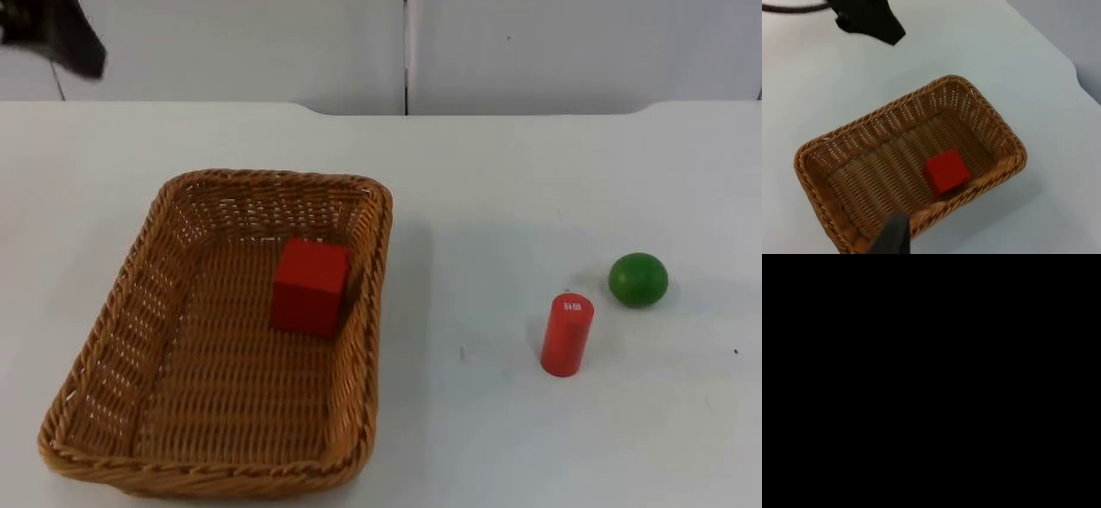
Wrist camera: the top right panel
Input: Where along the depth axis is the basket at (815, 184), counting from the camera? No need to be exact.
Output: Approximately 48 centimetres.
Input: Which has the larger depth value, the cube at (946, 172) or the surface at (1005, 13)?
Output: The surface at (1005, 13).
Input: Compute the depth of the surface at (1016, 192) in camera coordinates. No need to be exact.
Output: Approximately 56 centimetres.
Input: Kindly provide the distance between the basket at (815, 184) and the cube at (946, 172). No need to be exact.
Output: Approximately 18 centimetres.
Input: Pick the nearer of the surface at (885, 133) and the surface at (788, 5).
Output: The surface at (885, 133).
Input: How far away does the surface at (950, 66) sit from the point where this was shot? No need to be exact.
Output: Approximately 68 centimetres.
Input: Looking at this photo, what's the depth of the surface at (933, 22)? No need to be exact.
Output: Approximately 74 centimetres.
